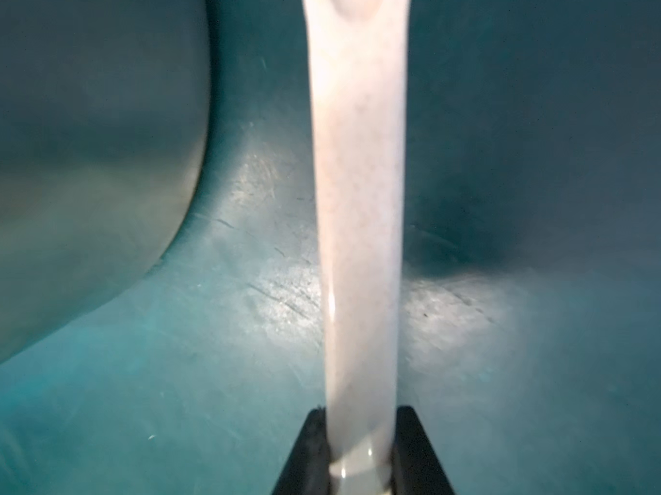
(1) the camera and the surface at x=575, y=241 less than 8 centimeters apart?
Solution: No.
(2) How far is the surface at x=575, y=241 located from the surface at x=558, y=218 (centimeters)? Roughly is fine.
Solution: About 1 centimeter apart.
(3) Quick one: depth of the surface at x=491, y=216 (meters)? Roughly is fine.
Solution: It's about 0.12 meters away.
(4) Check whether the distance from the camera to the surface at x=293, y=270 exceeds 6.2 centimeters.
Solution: Yes.
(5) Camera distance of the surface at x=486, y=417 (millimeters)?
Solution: That's 146 millimeters.
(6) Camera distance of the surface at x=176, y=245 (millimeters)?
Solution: About 161 millimeters from the camera.
